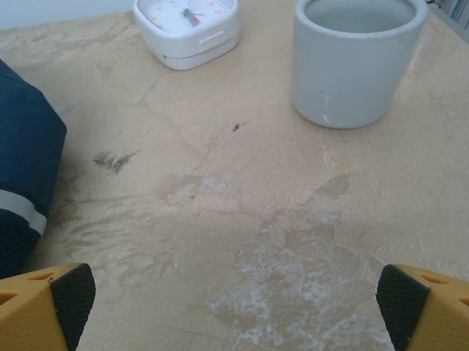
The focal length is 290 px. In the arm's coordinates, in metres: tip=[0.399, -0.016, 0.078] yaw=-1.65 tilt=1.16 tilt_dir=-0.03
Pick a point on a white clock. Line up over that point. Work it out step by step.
White clock: pixel (187, 29)
Spot straight below the gripper: (251, 325)
Offset right in the picture: about -0.046 m
Offset up in the picture: about 0.226 m
Picture right, in the arm's axes = (cos(yaw), sin(yaw)) = (cos(-1.65), sin(-1.65)) = (-0.079, -0.997)
Picture up, in the arm's axes = (-sin(yaw), cos(yaw)) = (0.997, -0.079)
Move = offset right * picture right + offset up * picture up = -0.046 * (-0.079, -0.997) + 0.226 * (0.997, -0.079) = (0.229, 0.028) m
Target = tip + move = (0.399, -0.016) + (0.229, 0.028) = (0.628, 0.012) m
Length of the move = sqrt(0.229^2 + 0.028^2) = 0.231 m
Lined up before moving (within 0.02 m)? 0.231 >= 0.02, so no
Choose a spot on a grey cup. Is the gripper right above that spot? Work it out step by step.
Grey cup: pixel (357, 62)
Spot straight below the gripper: (251, 325)
Offset right in the picture: about 0.069 m
Offset up in the picture: about 0.123 m
Picture right, in the arm's axes = (cos(yaw), sin(yaw)) = (cos(-1.65), sin(-1.65)) = (-0.079, -0.997)
Picture up, in the arm's axes = (-sin(yaw), cos(yaw)) = (0.997, -0.079)
Move = offset right * picture right + offset up * picture up = 0.069 * (-0.079, -0.997) + 0.123 * (0.997, -0.079) = (0.117, -0.079) m
Target = tip + move = (0.399, -0.016) + (0.117, -0.079) = (0.516, -0.095) m
Length of the move = sqrt(0.117^2 + (-0.079)^2) = 0.141 m
Lined up (within 0.02 m)? 0.141 >= 0.02, so no
